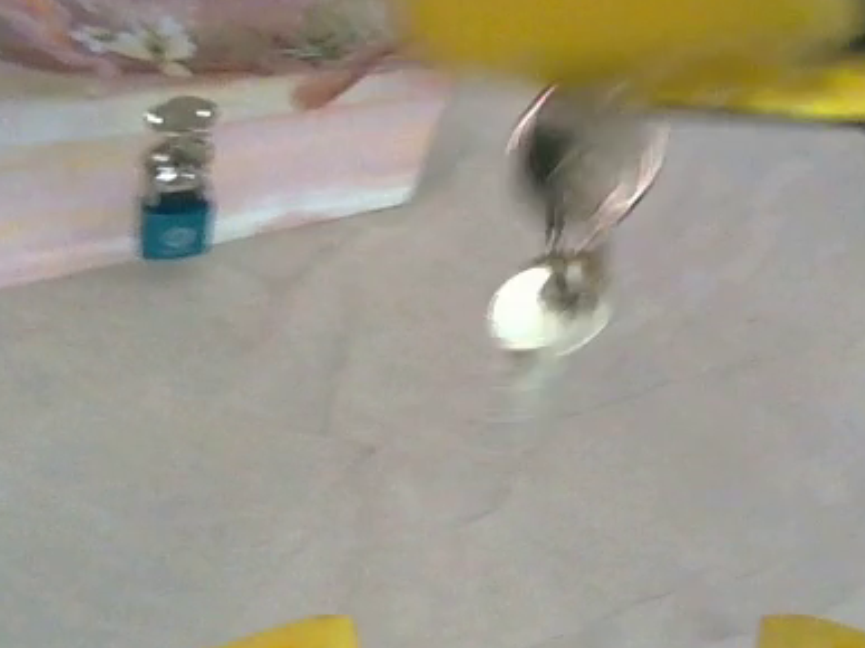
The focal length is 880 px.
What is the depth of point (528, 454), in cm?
35.2
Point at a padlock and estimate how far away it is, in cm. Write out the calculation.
Location: (177, 215)
Endpoints: (145, 178), (209, 179)
Size in the image = sqrt((209 - 145)^2 + (179 - 178)^2) = 64 px
Physical size: about 2.2 cm
Distance = focal length * physical size / size in the image = 880 * 2.2 / 64 = 30.3 cm
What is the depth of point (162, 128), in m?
0.285
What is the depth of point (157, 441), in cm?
29.7
